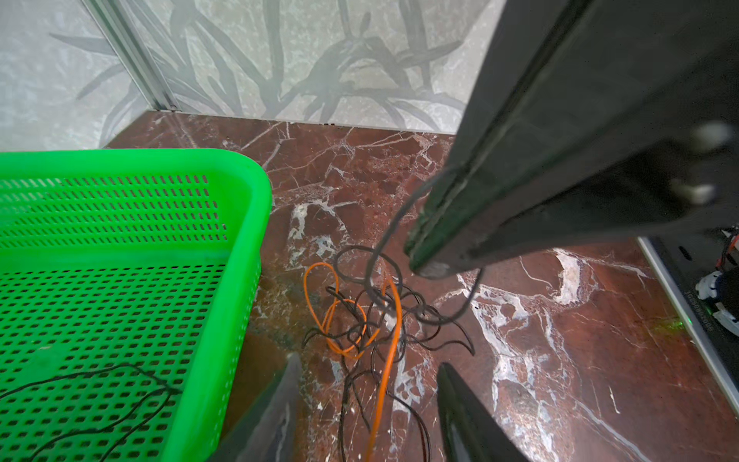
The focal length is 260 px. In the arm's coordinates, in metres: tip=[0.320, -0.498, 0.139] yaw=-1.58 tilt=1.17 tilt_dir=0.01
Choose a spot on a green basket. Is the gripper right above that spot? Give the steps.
Green basket: pixel (132, 233)
Where the gripper would land: (372, 422)
Gap right in the picture: about -0.233 m
Gap up in the picture: about 0.144 m
Picture right, in the arm's axes = (cos(yaw), sin(yaw)) = (cos(-1.58), sin(-1.58)) = (-0.009, -1.000)
Picture up, in the arm's axes = (-sin(yaw), cos(yaw)) = (1.000, -0.009)
Move = gap right * picture right + gap up * picture up = -0.233 * (-0.009, -1.000) + 0.144 * (1.000, -0.009) = (0.146, 0.232) m
New position = tip + move = (0.320, -0.498) + (0.146, 0.232) = (0.466, -0.266) m
Length of the move = sqrt(0.146^2 + 0.232^2) = 0.274 m
Lined up (within 0.02 m)? 0.274 >= 0.02, so no
